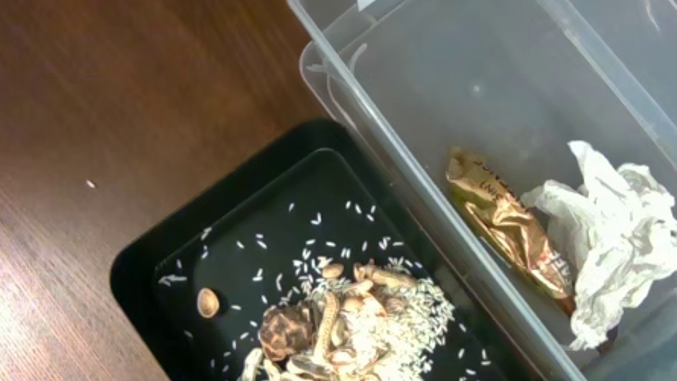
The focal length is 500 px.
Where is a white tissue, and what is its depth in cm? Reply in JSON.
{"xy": [613, 226], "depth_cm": 31.3}
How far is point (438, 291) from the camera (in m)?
0.356
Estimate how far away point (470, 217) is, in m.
0.343
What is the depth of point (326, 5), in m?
0.325
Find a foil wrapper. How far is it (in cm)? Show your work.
Pixel: (489, 204)
Edges: (449, 161), (574, 304)
Size in pixels = √((574 - 449)² + (304 - 161)²) = 190 px
True size ≈ 12.5 cm
Depth = focal length × true size / size in pixels = 500 × 12.5 / 190 = 32.9 cm
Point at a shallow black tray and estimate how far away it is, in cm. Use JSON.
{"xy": [309, 176], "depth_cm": 36.2}
